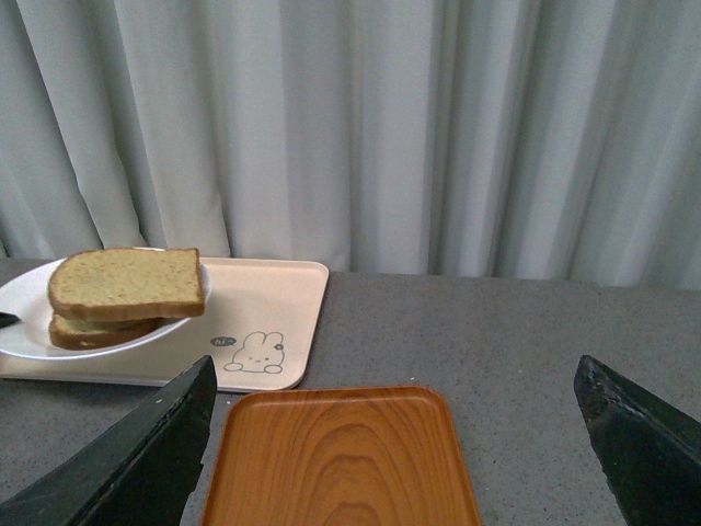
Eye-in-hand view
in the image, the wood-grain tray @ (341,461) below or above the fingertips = Below.
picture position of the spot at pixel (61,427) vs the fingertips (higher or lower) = Lower.
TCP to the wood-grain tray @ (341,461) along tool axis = 17.7 centimeters.
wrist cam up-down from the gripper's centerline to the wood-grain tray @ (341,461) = Down: 27.9 centimeters.
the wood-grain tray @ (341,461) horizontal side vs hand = Left.
